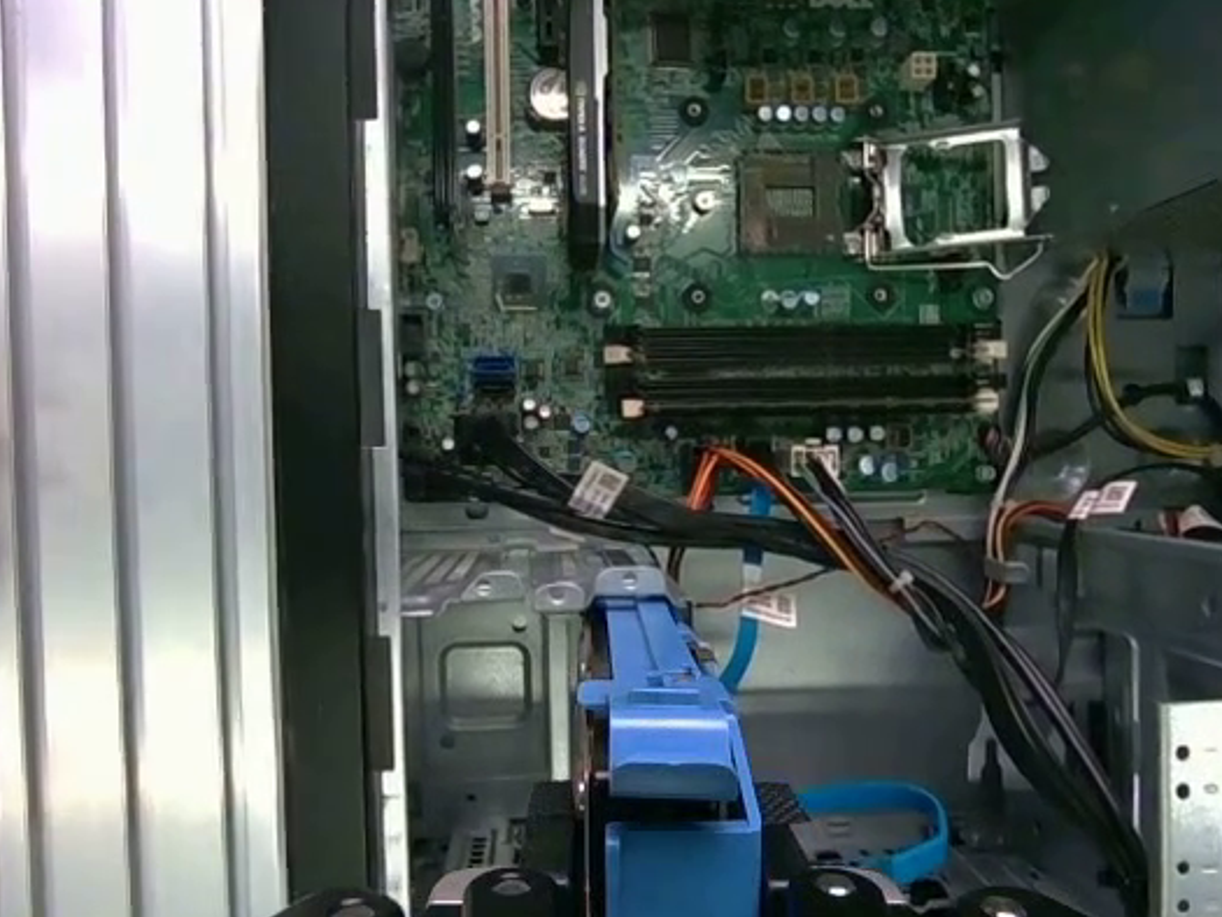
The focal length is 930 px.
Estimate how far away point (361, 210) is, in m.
0.21
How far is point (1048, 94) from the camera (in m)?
0.35
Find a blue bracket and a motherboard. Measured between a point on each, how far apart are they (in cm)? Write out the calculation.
Blue bracket: pixel (683, 866), depth ≈ 12.6 cm
Motherboard: pixel (645, 87), depth ≈ 37.1 cm
Offset in the image plane ≈ 21.0 cm
Depth offset = 37.1 - 12.6 = 24.5 cm
Total distance = sqrt(offset in the image plane^2 + depth offset^2) = sqrt(21.0^2 + 24.5^2) = 32.3 cm
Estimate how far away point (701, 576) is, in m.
0.33
